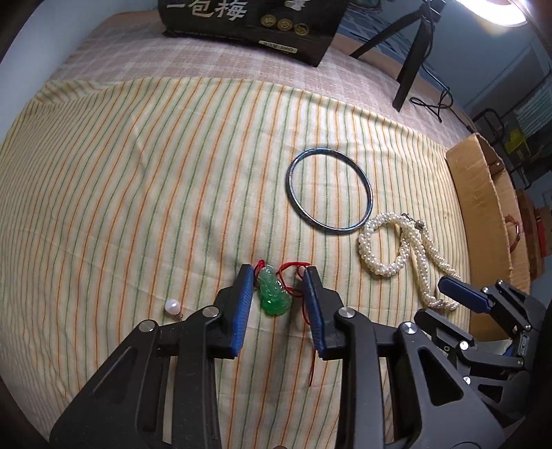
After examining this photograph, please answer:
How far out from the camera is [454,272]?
15.4cm

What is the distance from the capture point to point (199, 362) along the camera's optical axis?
51 mm

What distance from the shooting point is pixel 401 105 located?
0.236 m

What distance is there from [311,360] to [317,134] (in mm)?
168

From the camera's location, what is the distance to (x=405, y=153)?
7.51 inches

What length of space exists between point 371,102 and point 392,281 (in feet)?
0.667

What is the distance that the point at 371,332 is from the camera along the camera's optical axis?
63 millimetres

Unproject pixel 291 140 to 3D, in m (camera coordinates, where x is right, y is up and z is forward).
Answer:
(0.011, 0.061, 0.157)

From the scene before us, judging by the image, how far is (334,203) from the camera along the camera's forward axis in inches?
5.86

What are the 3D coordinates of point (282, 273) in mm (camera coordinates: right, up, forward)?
(3, -33, 124)

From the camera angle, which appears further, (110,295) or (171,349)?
(110,295)

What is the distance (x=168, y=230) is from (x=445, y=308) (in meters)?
0.240

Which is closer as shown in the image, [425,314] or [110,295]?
[110,295]

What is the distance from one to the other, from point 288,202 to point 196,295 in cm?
8.2

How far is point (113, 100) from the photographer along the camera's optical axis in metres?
0.126

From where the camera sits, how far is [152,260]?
10.6cm

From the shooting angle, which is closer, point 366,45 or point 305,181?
point 305,181

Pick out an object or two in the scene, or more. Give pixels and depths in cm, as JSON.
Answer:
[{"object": "green jade pendant", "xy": [273, 294], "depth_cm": 11.8}]
